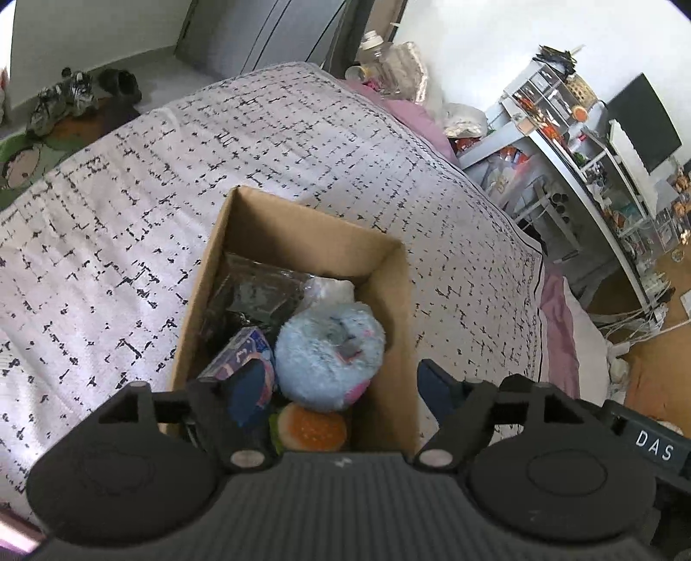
<question>How wide does the fluffy blue plush seen at [329, 349] measure?
(a) 7.4 centimetres
(b) 16.0 centimetres
(c) 1.6 centimetres
(d) 3.5 centimetres</question>
<answer>a</answer>
<question>What's the depth of the cardboard box seen at [260, 226] in this frame?
(a) 26.0 centimetres
(b) 12.3 centimetres
(c) 5.8 centimetres</question>
<answer>a</answer>
